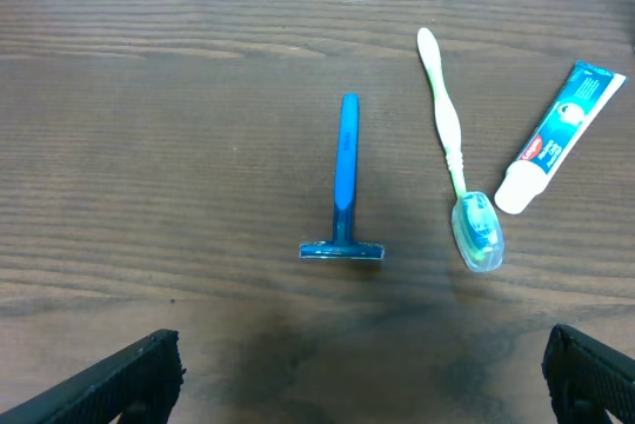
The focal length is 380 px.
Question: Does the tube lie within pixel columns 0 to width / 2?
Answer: no

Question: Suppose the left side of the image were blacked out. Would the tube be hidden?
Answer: no

